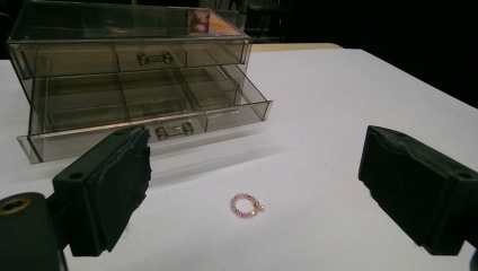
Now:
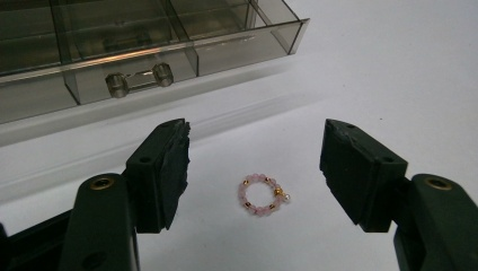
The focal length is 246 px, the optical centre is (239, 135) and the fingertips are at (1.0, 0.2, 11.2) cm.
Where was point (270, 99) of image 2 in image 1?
[250, 149]
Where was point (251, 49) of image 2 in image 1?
[238, 117]
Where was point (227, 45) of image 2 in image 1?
[222, 115]
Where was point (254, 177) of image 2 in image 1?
[241, 195]
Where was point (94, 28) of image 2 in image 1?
[141, 102]
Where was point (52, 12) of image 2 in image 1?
[118, 93]
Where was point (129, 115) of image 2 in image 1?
[157, 157]
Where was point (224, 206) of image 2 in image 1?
[221, 211]
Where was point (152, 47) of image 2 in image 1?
[175, 114]
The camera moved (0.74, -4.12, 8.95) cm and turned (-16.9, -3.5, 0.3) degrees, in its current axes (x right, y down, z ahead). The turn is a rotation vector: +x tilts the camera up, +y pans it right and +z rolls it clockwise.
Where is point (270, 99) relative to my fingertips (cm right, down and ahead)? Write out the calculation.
Same point in image 1: (250, 149)
Lens distortion: small
With the camera's turn undone = (250, 149) rotated by (16.9, 3.5, -0.3) degrees = (266, 75)
Disparity in y = 75 - 99 = -24 px
Pixels from centre = 75 - 135 = -60 px
Depth = (focal length · move down - pixels from centre · move ahead) / disparity = (246 · (-4.12) - (-60) · 8.95) / (-24) = (-1013.52 - (-537)) / (-24) = -476.52 / (-24) = 19.9 cm
Right of the camera = (x - centre x) · depth / focal length = (270 - 239) · 19.9 / 246 = 2.5 cm
Down from the camera = (y - centre y) · depth / focal length = (99 - 135) · 19.9 / 246 = -2.9 cm
From the fingertips = (right, down, depth) - fingertips = (2.5, -2.9, 19.9) - (1.0, 0.2, 11.2) = (1.5, -3.1, 8.7) cm
Would the fingertips close on that exact spot? no
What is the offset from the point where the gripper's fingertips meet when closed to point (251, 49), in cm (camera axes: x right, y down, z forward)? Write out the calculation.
Same point in image 1: (238, 117)
Lens distortion: small
With the camera's turn undone = (238, 117) rotated by (16.9, 3.5, -0.3) degrees = (253, 40)
Disparity in y = 40 - 49 = -9 px, too small to triangulate
Estimated depth ≈ 16.1 cm
Right of the camera = (x - centre x) · depth / focal length = (251 - 239) · 16.1 / 246 = 0.8 cm
Down from the camera = (y - centre y) · depth / focal length = (49 - 135) · 16.1 / 246 = -5.6 cm
From the fingertips = (right, down, depth) - fingertips = (0.8, -5.6, 16.1) - (1.0, 0.2, 11.2) = (-0.2, -5.8, 4.9) cm
Would the fingertips close on that exact spot? no
